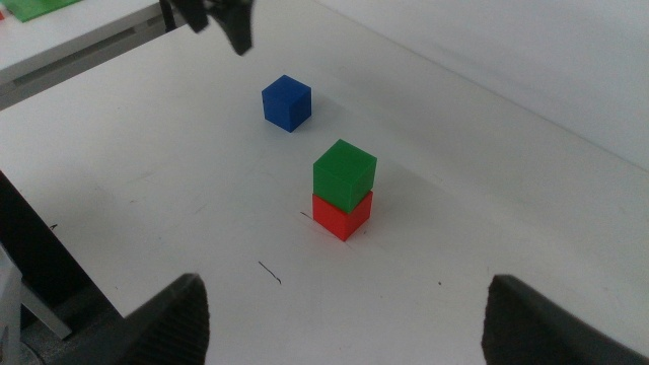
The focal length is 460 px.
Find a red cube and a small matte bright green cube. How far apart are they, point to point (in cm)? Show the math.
Red cube: at (341, 223), depth ≈ 52.7 cm
Small matte bright green cube: at (346, 166), depth ≈ 48.5 cm
Offset in the image plane ≈ 6.4 cm
Depth offset = 52.7 − 48.5 = 4.2 cm
Straight-line distance = √(offset in the image plane² + depth offset²) = √(6.4² + 4.2²) = 7.7 cm
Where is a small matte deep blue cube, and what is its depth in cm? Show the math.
Location: (287, 94)
Edges: (263, 90), (310, 115)
Size in the image = √((310 − 263)² + (115 − 90)²) = 53 px
Real size ≈ 7.8 cm
Depth = focal length × real size ÷ size in the image = 460 × 7.8 ÷ 53 = 67.7 cm
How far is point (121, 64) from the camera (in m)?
0.765
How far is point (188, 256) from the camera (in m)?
0.528
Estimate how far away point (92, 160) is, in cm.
62.3
